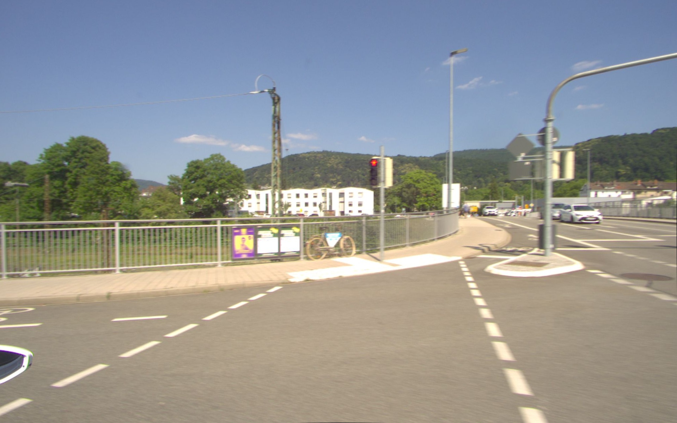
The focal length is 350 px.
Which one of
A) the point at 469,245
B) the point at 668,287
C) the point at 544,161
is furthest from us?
the point at 469,245

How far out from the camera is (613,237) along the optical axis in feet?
55.6

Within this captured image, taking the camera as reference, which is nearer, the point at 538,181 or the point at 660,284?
the point at 660,284

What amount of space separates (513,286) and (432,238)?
8.31 metres

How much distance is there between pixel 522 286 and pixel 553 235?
14.9 ft

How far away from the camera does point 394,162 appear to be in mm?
10639

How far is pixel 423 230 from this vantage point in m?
14.6

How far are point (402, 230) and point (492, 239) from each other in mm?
5493

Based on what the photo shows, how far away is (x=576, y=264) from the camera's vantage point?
907 centimetres

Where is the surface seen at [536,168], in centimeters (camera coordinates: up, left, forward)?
(148, -615, 1080)

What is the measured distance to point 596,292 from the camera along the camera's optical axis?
6390 mm

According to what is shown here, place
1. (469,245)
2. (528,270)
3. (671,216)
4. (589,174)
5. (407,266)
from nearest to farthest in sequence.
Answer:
(528,270) → (407,266) → (469,245) → (671,216) → (589,174)

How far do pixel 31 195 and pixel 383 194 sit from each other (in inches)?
3861

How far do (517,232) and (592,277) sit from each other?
13.7 m

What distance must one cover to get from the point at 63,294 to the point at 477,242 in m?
13.9

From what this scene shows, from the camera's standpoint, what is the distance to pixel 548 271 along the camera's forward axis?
820 centimetres

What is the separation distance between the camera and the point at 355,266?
978 cm

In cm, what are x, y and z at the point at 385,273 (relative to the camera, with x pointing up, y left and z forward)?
(-139, -121, 908)

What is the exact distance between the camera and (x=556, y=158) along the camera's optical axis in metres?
10.6

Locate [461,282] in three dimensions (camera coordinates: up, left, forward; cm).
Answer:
(-135, -265, 750)

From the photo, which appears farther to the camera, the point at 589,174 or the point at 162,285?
the point at 589,174

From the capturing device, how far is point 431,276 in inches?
327

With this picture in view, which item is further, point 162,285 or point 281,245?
point 281,245
